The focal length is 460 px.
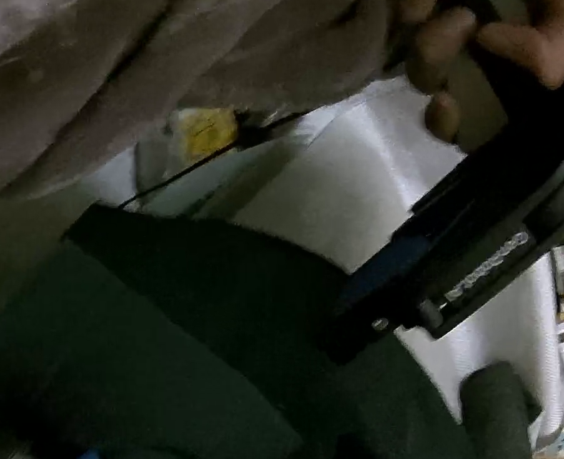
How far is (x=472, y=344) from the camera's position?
0.659 m

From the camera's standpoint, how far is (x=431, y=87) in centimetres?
20.3

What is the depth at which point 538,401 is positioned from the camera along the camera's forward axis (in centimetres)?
62.5

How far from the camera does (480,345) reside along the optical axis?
659mm

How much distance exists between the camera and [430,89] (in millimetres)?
204

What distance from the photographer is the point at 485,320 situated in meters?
0.650

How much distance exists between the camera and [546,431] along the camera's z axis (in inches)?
24.51
